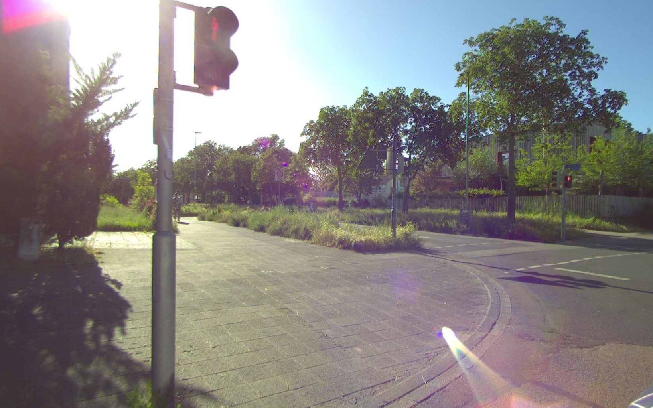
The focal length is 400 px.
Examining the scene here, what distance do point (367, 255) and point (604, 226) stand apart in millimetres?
20657

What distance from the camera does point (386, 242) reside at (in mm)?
12357

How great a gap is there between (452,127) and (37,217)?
21451 mm

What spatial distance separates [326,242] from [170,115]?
33.4 feet

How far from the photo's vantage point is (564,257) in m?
10.8

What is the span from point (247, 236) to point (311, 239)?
2.34 m

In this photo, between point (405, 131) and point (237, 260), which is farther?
point (405, 131)

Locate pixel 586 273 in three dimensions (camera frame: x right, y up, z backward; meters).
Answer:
(5.44, -1.40, -8.28)

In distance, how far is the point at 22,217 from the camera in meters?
7.55

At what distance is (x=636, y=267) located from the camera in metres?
9.16

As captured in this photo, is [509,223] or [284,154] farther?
[284,154]

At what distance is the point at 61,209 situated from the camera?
863 centimetres

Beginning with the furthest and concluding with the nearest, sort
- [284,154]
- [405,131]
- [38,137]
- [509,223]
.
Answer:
[284,154] → [405,131] → [509,223] → [38,137]

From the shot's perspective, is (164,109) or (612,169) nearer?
(164,109)

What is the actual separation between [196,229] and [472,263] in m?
11.1

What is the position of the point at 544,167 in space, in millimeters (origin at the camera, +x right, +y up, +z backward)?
(16124, 2571, -29356)

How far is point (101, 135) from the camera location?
30.1 feet

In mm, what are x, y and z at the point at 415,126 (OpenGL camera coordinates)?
(6101, 5109, -27093)

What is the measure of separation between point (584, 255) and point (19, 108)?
569 inches

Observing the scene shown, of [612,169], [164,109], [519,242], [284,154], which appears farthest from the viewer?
[284,154]

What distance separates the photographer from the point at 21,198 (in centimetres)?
817

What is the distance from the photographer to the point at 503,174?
32764 millimetres

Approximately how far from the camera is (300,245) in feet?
39.5
